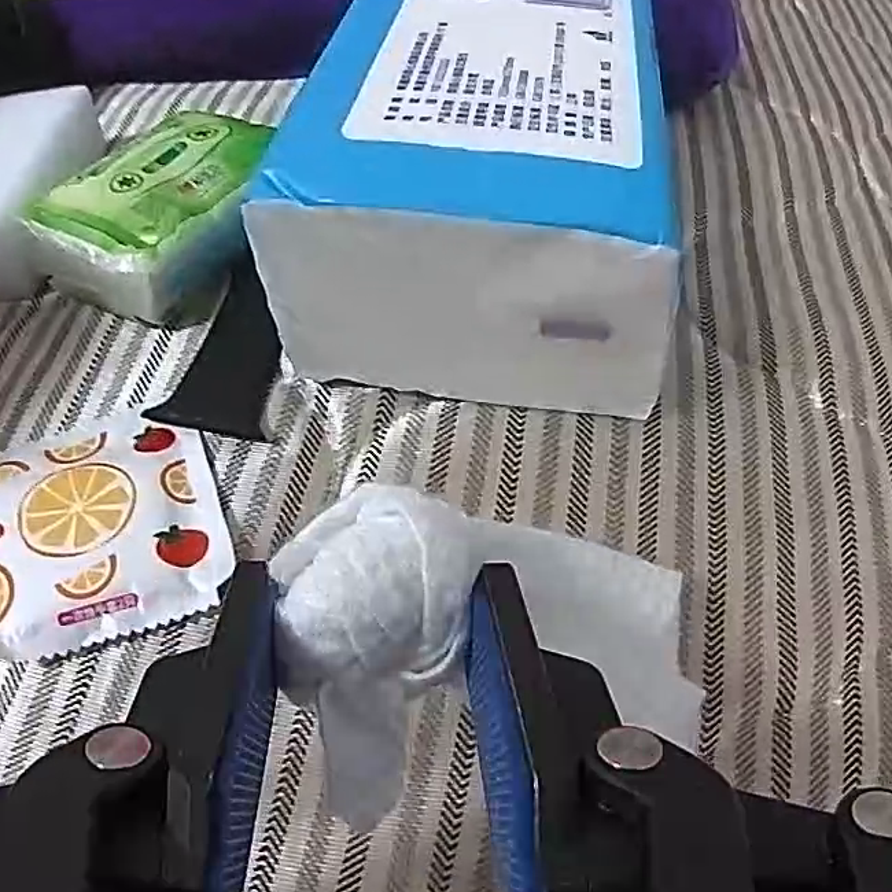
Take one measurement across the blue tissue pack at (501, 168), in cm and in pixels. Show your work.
True span ≈ 8.6 cm
Endpoints: (270, 144), (674, 187)
Apparent span = √((674 - 270)² + (187 - 144)²) = 406 px
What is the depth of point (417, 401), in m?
0.204
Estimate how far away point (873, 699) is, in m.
0.144
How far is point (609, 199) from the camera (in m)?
0.158
